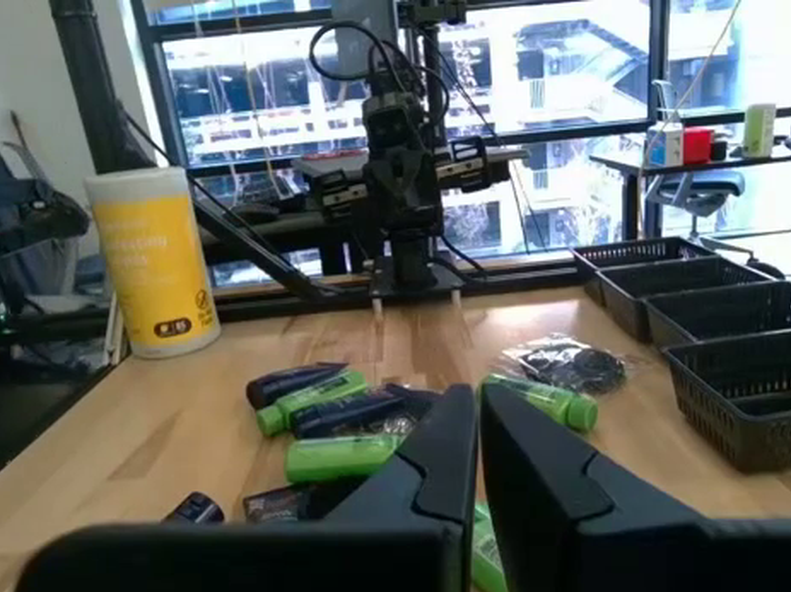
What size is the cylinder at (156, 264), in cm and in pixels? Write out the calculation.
Actual size ≈ 21.2 cm
Edge pixels: (133, 172), (179, 355)
Size in pixels = √((179 − 133)² + (355 − 172)²) = 189 px
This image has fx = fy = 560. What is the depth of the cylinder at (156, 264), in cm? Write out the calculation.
Depth = focal length × actual size ÷ size in pixels = 560 × 21.2 ÷ 189 = 62.8 cm
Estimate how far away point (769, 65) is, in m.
3.455
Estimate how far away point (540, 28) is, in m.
3.326
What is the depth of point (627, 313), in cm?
58.1
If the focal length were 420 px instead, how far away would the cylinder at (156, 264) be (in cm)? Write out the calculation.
Depth = focal length × actual size ÷ size in pixels = 420 × 21.2 ÷ 189 = 47.1 cm
